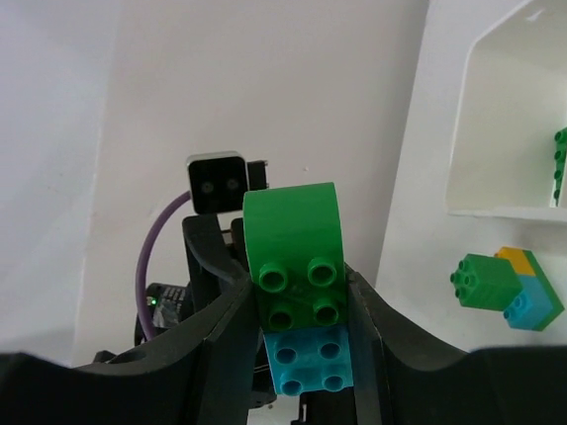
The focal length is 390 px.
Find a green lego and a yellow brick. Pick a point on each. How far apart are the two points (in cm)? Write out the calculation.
Green lego: at (293, 238), depth ~ 12.6 cm
Yellow brick: at (516, 255), depth ~ 33.1 cm
Difference across the image ~ 17.7 cm
Depth difference = 33.1 - 12.6 = 20.5 cm
Distance = sqrt(difference across the image**2 + depth difference**2) = sqrt(17.7**2 + 20.5**2) = 27.1 cm
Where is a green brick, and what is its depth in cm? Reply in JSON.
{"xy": [557, 305], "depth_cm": 29.7}
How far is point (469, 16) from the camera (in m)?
0.528
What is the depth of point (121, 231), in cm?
73.3
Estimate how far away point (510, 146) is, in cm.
31.9
